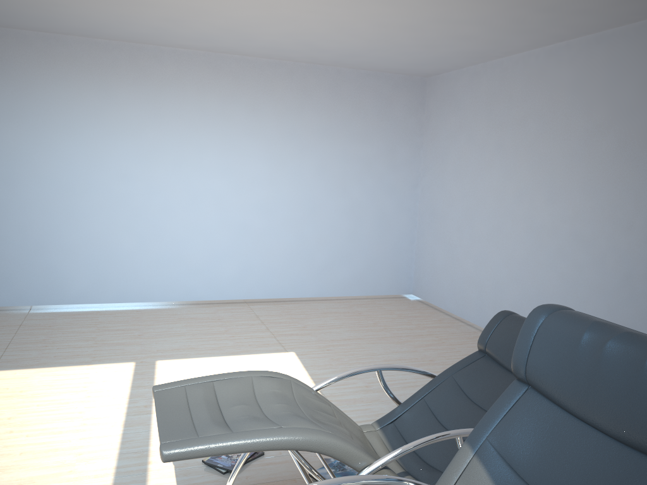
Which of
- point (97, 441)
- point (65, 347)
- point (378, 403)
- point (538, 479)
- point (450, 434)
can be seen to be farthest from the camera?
point (65, 347)

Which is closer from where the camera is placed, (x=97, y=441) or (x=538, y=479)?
(x=538, y=479)

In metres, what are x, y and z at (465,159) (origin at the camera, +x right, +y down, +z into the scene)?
(1.65, -0.96, 6.51)

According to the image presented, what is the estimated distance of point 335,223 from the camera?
23.6ft

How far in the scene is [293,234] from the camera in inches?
276

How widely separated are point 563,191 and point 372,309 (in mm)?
2735

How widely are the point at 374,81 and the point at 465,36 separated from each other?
214cm

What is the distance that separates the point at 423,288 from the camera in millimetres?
7414

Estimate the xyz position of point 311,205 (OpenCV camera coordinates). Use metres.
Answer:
(-0.15, -0.46, 7.03)

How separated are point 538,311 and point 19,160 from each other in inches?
223

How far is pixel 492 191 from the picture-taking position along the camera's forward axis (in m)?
6.02

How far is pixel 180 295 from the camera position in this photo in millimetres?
6645

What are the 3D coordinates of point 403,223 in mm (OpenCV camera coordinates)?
(1070, -258, 7498)

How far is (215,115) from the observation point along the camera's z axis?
649cm

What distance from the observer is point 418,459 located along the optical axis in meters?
2.63

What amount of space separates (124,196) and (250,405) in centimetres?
453

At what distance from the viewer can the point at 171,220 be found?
21.3 feet

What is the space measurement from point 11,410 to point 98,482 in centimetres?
117

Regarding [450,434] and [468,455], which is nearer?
[468,455]

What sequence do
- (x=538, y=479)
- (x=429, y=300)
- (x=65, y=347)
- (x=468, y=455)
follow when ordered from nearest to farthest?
(x=538, y=479)
(x=468, y=455)
(x=65, y=347)
(x=429, y=300)

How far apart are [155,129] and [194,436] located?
489 centimetres

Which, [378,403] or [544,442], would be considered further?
[378,403]

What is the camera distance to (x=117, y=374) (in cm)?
441
